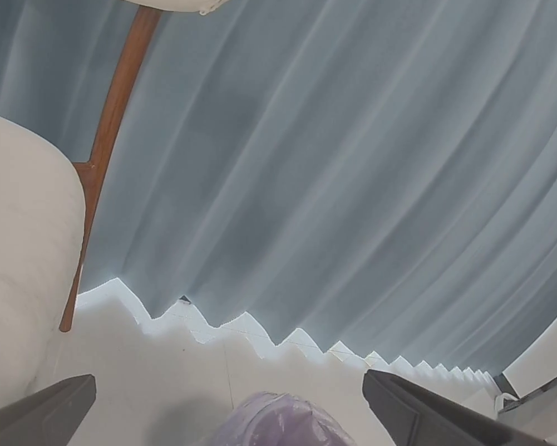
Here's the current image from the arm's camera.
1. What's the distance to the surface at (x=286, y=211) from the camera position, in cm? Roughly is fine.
Around 59 cm.
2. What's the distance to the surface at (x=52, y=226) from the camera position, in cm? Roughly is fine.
Around 16 cm.
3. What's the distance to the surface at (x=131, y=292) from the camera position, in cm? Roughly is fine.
Around 68 cm.
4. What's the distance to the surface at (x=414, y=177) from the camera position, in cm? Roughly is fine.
Around 63 cm.
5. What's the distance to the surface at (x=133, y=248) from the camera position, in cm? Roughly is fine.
Around 62 cm.
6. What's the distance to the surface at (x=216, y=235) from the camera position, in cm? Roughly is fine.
Around 62 cm.
